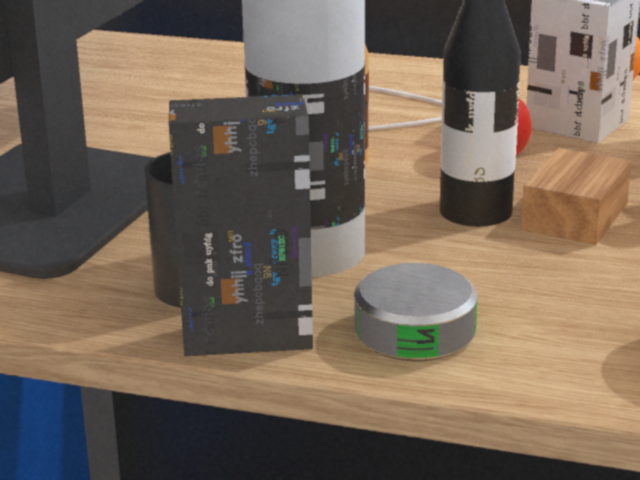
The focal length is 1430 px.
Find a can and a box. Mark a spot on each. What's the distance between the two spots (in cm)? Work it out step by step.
Can: at (415, 311), depth ≈ 95.6 cm
Box: at (242, 223), depth ≈ 93.3 cm
Offset across the image ≈ 12.9 cm
Depth offset = 95.6 − 93.3 = 2.3 cm
Total distance = √(offset across the image² + depth offset²) = √(12.9² + 2.3²) = 13.1 cm
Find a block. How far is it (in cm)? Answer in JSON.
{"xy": [576, 195], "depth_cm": 110.6}
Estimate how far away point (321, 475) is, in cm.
197.4
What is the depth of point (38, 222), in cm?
114.4
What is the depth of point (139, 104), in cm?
140.1
